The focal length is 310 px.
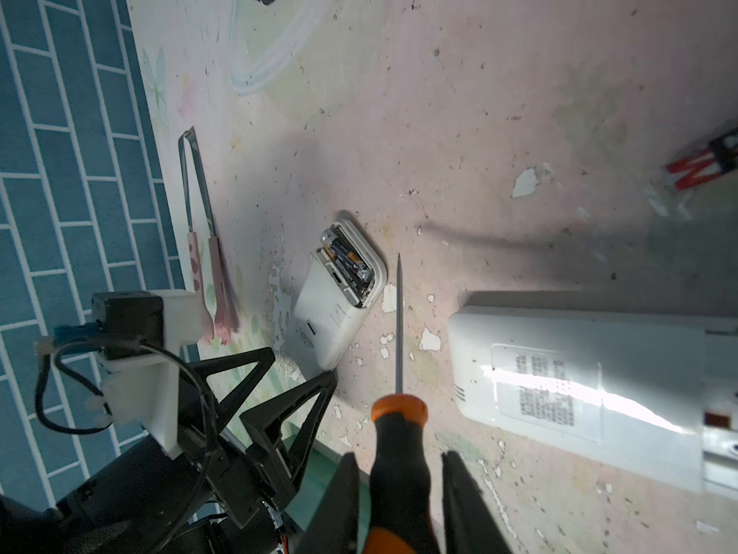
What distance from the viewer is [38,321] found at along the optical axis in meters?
0.495

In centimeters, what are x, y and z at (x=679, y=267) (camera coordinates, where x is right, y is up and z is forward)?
(10.5, 0.3, 9.6)

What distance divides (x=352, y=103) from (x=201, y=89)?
249mm

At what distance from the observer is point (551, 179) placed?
0.121m

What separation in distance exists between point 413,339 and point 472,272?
58 mm

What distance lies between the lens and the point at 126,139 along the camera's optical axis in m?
0.553

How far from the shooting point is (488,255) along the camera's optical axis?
14.6 cm

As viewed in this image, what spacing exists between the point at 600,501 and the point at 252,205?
33.0cm

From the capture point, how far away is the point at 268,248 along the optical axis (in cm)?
31.3

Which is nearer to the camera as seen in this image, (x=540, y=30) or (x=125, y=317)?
(x=540, y=30)

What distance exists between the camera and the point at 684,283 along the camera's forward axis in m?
0.096

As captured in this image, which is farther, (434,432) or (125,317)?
(434,432)

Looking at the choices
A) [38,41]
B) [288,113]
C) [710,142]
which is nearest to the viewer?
[710,142]

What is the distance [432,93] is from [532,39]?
0.048m

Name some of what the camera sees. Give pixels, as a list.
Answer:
- orange-and-black screwdriver (397, 432)

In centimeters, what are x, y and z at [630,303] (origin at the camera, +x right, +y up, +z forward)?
(9.8, -0.9, 10.7)

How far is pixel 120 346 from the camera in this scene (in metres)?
0.158

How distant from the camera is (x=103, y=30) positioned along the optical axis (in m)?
0.533
